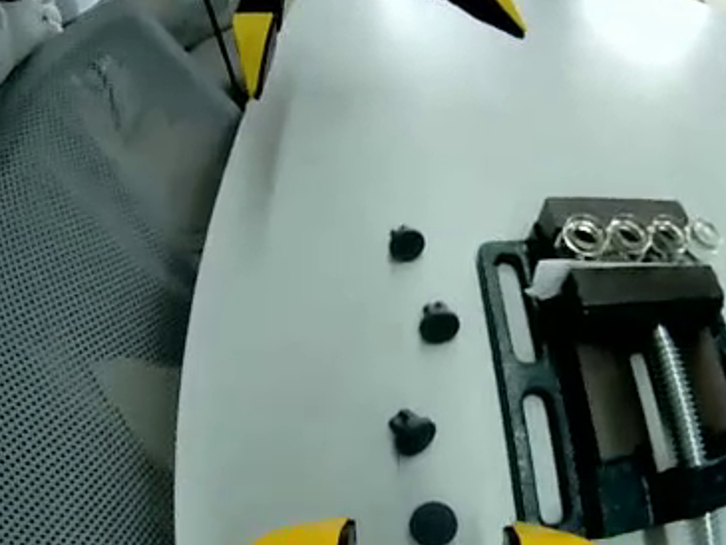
The point at (329, 152) appears at a camera distance of 28 centimetres.
The point at (277, 488) appears at a camera distance of 16 centimetres.
The point at (261, 394) appears at a camera distance of 19 centimetres.
